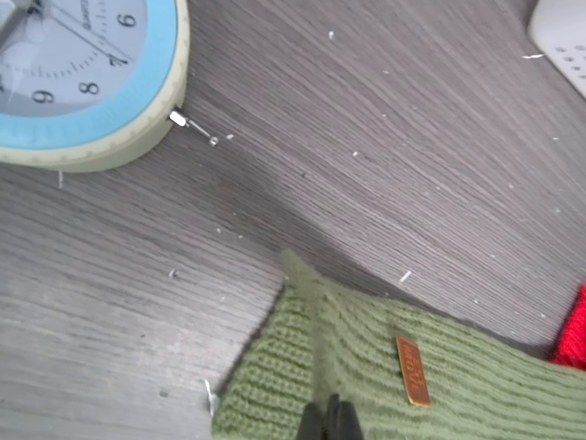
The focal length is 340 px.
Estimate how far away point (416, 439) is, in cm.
22.0
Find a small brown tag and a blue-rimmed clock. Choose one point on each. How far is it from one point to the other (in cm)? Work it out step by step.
Small brown tag: pixel (413, 378), depth ≈ 20.9 cm
Blue-rimmed clock: pixel (2, 45), depth ≈ 9.2 cm
Gap across the image ≈ 19.5 cm
Depth gap = 20.9 - 9.2 = 11.7 cm
Straight-line distance = √(gap across the image² + depth gap²) = √(19.5² + 11.7²) = 22.7 cm
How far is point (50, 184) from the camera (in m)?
0.134
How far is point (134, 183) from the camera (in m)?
0.146
